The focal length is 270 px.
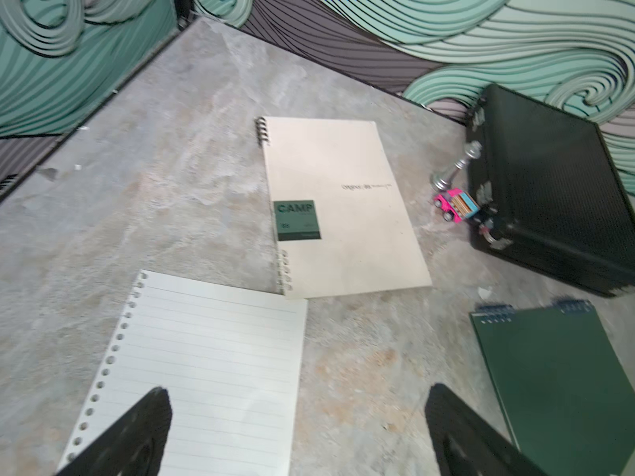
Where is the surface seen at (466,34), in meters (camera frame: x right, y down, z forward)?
(0.238, -0.307, 0.456)

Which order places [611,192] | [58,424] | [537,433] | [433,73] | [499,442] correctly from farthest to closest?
[433,73] → [611,192] → [537,433] → [58,424] → [499,442]

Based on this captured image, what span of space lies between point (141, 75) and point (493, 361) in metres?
0.595

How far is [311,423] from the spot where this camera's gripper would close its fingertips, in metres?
0.185

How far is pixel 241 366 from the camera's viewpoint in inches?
9.80

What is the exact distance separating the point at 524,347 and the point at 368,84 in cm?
47.9

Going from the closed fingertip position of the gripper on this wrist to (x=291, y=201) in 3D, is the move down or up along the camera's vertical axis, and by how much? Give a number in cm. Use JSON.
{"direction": "up", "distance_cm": 9.6}

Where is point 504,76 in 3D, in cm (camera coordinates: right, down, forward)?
(31.8, -25.8, 48.7)

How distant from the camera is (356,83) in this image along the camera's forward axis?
50.7 cm

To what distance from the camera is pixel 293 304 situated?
0.288 meters

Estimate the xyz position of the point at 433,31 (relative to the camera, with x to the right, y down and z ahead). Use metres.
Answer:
(0.190, -0.318, 0.462)

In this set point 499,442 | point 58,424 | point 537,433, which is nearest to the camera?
point 499,442

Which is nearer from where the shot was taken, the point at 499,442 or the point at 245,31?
the point at 499,442

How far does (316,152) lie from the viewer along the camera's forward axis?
394 mm

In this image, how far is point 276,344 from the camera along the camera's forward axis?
0.872ft

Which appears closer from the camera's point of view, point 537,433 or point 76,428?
point 76,428

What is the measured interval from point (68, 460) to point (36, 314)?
0.398 ft

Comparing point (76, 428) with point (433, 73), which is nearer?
point (76, 428)

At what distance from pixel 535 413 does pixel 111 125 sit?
1.970 feet

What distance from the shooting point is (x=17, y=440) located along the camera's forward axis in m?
0.187

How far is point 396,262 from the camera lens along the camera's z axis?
1.127ft

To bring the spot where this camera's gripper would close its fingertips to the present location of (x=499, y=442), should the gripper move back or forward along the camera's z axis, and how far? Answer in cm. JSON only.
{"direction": "back", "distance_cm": 2.4}

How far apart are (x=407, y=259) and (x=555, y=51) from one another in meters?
0.404

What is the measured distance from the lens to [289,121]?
409mm

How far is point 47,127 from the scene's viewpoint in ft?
1.109

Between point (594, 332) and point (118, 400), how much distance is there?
1.820 ft

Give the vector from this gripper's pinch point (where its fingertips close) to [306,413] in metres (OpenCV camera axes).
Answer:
(-0.003, 0.102, 0.152)
